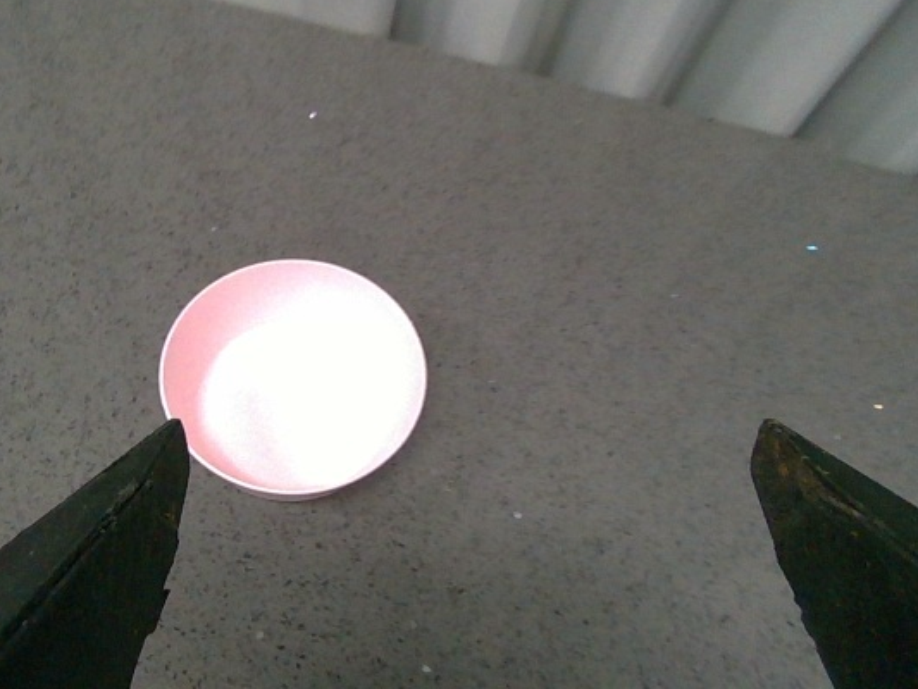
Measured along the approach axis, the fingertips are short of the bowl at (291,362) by 9 inches.
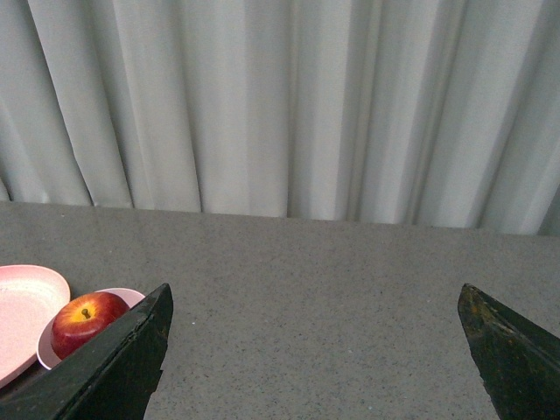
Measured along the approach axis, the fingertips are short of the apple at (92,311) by 7 inches.
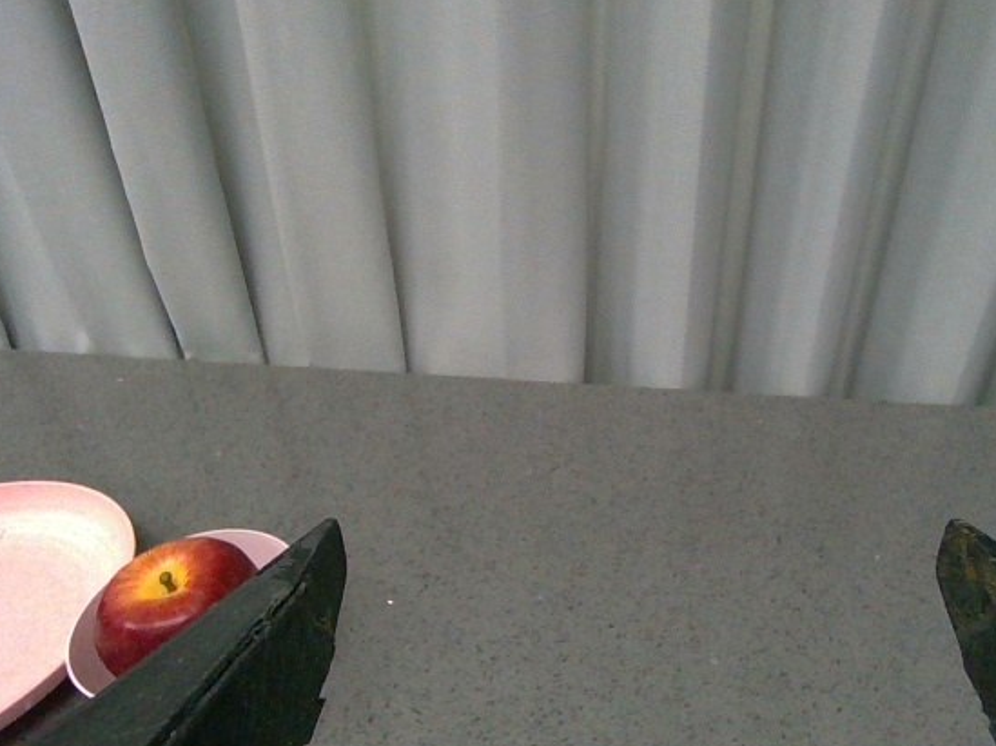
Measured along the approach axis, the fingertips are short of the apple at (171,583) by 7 inches.
